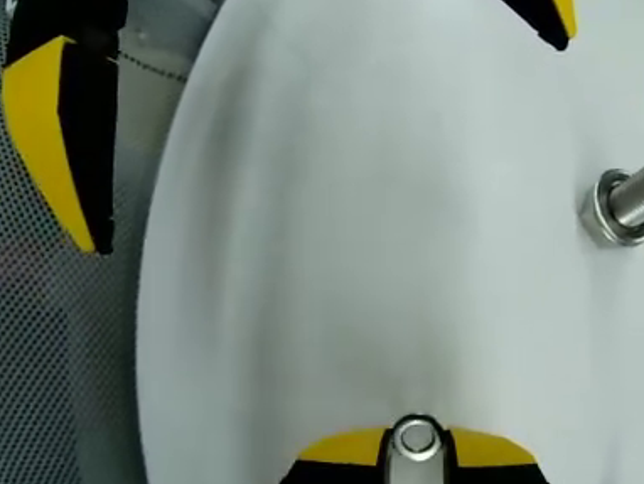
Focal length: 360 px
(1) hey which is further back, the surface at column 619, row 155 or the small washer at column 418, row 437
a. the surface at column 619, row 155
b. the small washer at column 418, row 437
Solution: a. the surface at column 619, row 155
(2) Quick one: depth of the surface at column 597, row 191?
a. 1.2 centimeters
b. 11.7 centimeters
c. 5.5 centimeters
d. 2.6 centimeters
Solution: b. 11.7 centimeters
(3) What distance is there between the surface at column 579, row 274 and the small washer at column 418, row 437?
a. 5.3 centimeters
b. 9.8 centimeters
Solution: b. 9.8 centimeters
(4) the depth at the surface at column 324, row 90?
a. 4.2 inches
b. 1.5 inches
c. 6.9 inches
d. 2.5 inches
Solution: c. 6.9 inches
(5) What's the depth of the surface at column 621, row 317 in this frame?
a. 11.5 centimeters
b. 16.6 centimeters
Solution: a. 11.5 centimeters
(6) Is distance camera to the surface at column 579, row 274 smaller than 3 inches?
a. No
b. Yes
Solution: a. No
